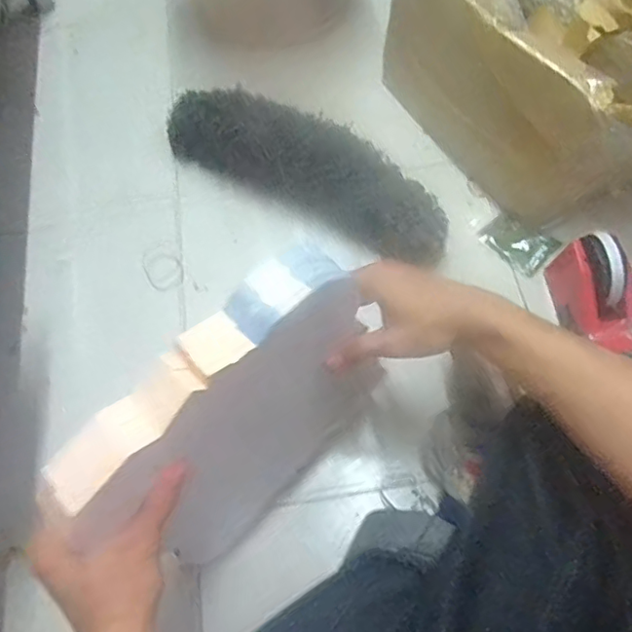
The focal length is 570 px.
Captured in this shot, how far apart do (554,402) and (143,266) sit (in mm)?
514

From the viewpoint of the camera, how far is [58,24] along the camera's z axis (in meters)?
0.929

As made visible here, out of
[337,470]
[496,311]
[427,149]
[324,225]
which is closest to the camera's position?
[496,311]

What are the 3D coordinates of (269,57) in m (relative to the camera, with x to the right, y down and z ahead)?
(-0.072, -0.398, 0.883)

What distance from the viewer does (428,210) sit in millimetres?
657

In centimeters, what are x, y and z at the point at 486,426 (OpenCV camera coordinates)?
(15.1, 9.8, 50.9)

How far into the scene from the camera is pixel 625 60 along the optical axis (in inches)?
25.78

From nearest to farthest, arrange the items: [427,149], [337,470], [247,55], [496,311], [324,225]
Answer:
[496,311], [337,470], [324,225], [427,149], [247,55]

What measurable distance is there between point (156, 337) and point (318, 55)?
1.726 feet

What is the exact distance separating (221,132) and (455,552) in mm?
547

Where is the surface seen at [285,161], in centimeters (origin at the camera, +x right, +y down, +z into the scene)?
(-3.6, -18.6, 68.9)

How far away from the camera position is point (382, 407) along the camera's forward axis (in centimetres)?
62.9

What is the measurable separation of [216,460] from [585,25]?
62.9 cm

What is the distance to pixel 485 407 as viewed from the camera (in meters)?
0.512

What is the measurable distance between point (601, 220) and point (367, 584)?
18.06 inches

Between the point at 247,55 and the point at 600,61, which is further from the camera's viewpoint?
the point at 247,55

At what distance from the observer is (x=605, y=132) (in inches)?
22.28

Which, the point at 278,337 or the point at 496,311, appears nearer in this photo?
the point at 496,311

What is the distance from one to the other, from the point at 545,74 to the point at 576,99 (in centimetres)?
4.2

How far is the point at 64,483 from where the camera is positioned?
0.335m

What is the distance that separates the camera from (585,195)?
0.626 metres

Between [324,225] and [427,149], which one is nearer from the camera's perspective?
[324,225]

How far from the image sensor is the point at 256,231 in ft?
2.350
